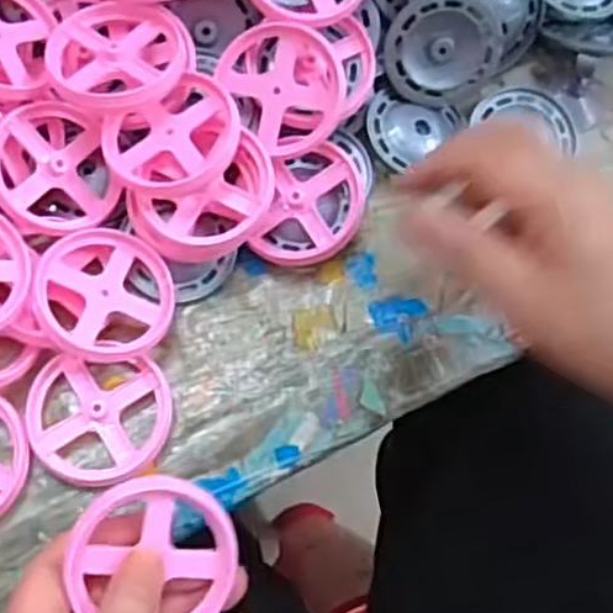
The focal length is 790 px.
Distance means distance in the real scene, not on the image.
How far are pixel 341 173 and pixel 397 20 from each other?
87mm

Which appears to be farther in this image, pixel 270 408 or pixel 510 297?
pixel 270 408

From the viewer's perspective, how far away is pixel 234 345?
1.247 feet

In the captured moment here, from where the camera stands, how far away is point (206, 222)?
0.388 meters

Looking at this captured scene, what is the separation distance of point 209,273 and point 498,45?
7.35 inches

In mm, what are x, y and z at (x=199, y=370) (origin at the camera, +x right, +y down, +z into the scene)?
(-52, 30, 375)

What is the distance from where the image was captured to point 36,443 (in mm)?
347

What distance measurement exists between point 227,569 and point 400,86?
10.06 inches

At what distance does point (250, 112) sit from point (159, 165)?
61 mm

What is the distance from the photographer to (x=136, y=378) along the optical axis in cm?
36.2

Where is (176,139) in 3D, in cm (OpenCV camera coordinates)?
(-6.1, -7.8, 36.1)

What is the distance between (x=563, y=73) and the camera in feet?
1.466

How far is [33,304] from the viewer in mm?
346

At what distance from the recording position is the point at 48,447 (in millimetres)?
347

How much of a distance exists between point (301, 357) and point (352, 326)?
0.098ft

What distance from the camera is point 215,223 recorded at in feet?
1.276

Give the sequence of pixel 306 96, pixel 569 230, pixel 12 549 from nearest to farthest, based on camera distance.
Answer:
1. pixel 569 230
2. pixel 12 549
3. pixel 306 96

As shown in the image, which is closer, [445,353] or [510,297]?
[510,297]

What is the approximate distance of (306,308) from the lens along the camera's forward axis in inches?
15.24

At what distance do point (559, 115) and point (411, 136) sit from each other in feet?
0.266

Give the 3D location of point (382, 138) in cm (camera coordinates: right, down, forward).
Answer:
(3.9, -8.8, 41.3)

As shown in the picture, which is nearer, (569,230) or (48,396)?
(569,230)

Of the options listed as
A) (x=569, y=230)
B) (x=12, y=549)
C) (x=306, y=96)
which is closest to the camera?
(x=569, y=230)
